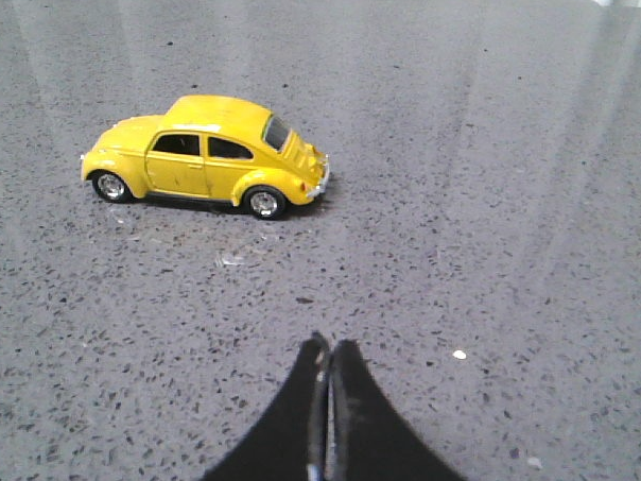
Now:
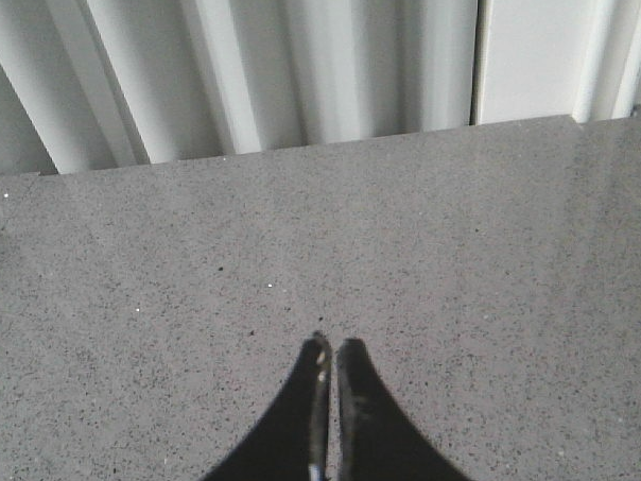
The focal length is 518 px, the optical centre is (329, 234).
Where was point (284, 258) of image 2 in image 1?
[251, 45]
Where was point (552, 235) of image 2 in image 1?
[572, 61]
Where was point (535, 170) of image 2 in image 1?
[553, 24]
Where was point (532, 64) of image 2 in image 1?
out of view
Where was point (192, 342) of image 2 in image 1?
[115, 84]
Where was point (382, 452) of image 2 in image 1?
on the gripper
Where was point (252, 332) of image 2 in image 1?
[194, 86]
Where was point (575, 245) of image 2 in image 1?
[599, 70]
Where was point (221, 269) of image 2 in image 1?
[171, 43]
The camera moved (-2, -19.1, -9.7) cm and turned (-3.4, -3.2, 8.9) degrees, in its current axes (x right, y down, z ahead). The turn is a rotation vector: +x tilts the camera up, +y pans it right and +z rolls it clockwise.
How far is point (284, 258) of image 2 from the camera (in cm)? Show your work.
In image 1: (251, 45)
Lens distortion: small
Corrected for the turn = (251, 45) rotated by (3.4, 3.2, -8.9) degrees = (248, 24)
Parallax in y = 24 - 258 = -234 px
Pixels from centre = 24 - 234 = -210 px
Depth = (focal length × move down - pixels from centre × move ahead) / parallax = (518 × (-19.1) - (-210) × (-9.7)) / (-234) = (-9893.8 - 2037) / (-234) = -11930.8 / (-234) = 51.0 cm
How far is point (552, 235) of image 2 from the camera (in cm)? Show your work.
In image 1: (572, 61)
Lens distortion: small
Corrected for the turn = (572, 61) rotated by (3.4, 3.2, -8.9) degrees = (581, -19)
Parallax in y = -19 - 235 = -254 px
Pixels from centre = -19 - 234 = -253 px
Depth = (focal length × move down - pixels from centre × move ahead) / parallax = (518 × (-19.1) - (-253) × (-9.7)) / (-254) = (-9893.8 - 2454.1) / (-254) = -12347.9 / (-254) = 48.6 cm
